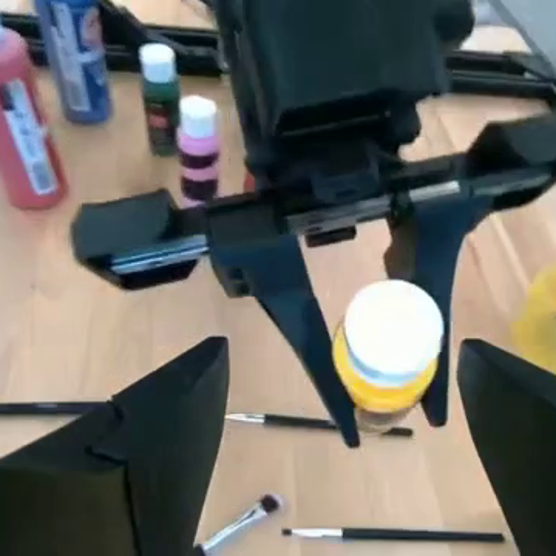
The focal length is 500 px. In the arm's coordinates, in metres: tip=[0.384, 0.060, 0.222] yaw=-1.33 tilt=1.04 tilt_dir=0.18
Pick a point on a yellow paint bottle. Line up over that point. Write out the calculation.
Yellow paint bottle: at (391, 329)
Spot straight below the gripper: below the image
Gap right in the image ≈ 0.016 m
Gap up in the image ≈ 0.021 m
Image right, in the arm's axes = (cos(yaw), sin(yaw)) = (cos(-1.33), sin(-1.33)) = (0.238, -0.971)
Image up, in the arm's axes = (-sin(yaw), cos(yaw)) = (0.971, 0.238)
Move = gap right * image right + gap up * image up = 0.016 * (0.238, -0.971) + 0.021 * (0.971, 0.238) = (0.024, -0.011) m
New position = tip + move = (0.384, 0.060) + (0.024, -0.011) = (0.408, 0.049) m
Length of the move = sqrt(0.024^2 + (-0.011)^2) = 0.026 m
Already lined up (within 0.02 m)? 0.026 >= 0.02, so no
